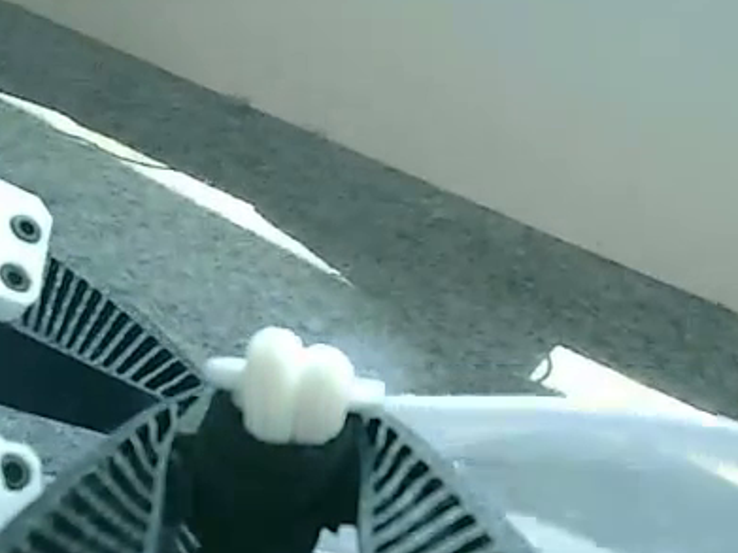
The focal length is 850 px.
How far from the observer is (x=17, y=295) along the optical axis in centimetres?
13.9

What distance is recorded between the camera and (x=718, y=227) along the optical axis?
522 mm

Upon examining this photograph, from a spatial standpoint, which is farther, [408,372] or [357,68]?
[357,68]

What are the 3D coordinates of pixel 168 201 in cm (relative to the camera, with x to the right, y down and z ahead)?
(-11.6, -4.4, 48.8)

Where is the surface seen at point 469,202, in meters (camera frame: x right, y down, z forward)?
(0.066, -0.049, 0.566)

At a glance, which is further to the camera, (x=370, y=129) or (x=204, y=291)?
(x=370, y=129)

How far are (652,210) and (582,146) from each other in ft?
0.19

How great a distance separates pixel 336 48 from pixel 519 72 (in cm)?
12.2

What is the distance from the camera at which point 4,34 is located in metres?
0.59

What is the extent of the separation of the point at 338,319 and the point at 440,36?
0.653 ft

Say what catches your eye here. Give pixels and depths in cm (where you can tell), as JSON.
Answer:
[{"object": "pouch", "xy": [635, 501]}, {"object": "white knob", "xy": [280, 384], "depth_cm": 11.0}]

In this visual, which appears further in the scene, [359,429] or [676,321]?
[676,321]

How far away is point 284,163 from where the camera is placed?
1.804 feet

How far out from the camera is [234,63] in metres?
0.59

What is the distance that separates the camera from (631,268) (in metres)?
0.55

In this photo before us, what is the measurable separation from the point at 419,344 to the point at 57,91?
30.0cm

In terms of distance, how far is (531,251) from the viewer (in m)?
0.54

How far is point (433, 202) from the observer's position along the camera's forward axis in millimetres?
556
